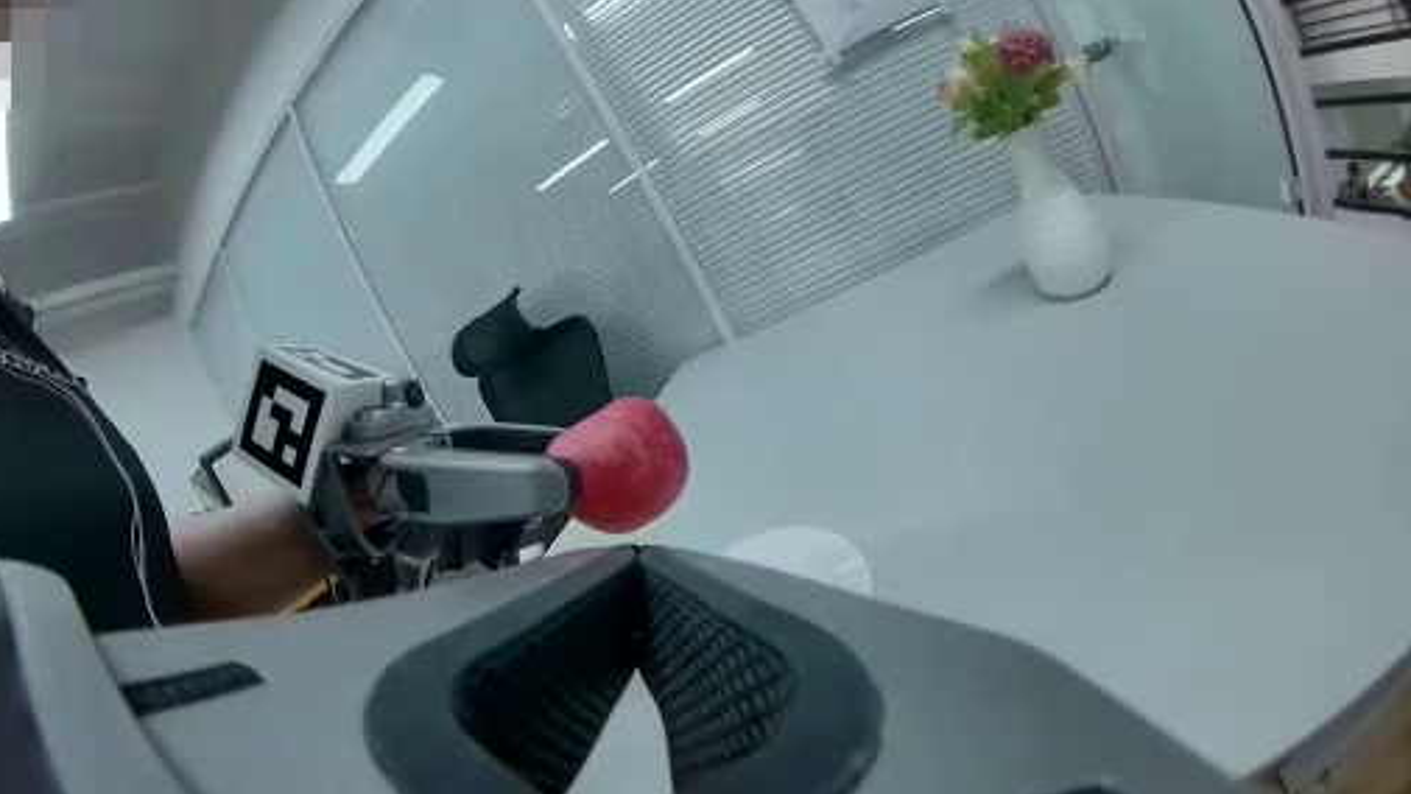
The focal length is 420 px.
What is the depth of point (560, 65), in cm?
104.7
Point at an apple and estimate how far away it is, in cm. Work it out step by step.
Position in the image: (630, 465)
Endpoints: (590, 414), (652, 517)
Size in pixels = sqrt((652 - 590)**2 + (517 - 414)**2) = 120 px
Real size ~ 6.1 cm
Depth = focal length * real size / size in pixels = 420 * 6.1 / 120 = 21.4 cm
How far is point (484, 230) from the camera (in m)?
1.27
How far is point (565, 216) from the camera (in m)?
1.18
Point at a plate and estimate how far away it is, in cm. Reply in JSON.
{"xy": [800, 560], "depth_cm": 30.8}
